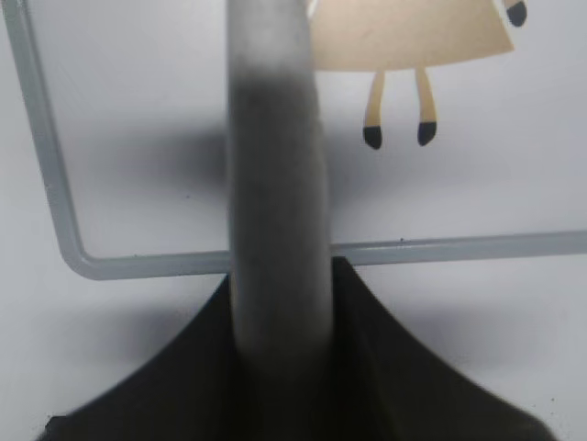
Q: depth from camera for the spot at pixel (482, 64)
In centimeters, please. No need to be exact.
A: 13 centimeters
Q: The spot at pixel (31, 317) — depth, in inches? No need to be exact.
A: 7 inches
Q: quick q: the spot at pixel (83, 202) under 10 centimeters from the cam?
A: no
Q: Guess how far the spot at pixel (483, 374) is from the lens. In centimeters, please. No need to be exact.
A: 17 centimeters
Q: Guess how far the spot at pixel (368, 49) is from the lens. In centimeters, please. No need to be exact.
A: 13 centimeters
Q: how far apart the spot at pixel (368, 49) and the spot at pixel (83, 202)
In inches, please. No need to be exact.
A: 4 inches
